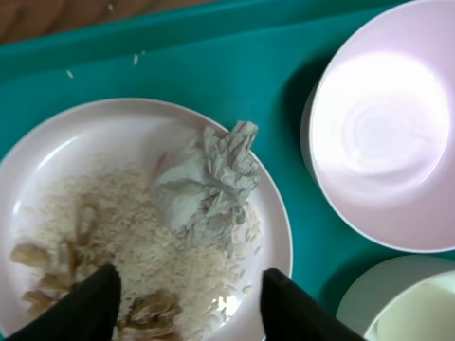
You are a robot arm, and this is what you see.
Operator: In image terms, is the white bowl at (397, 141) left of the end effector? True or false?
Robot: false
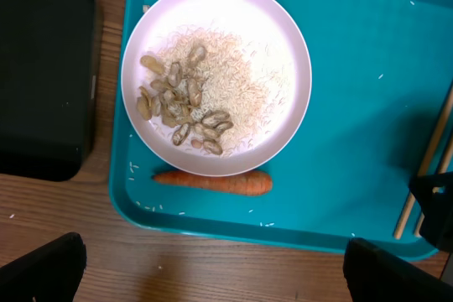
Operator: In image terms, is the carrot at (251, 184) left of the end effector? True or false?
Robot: false
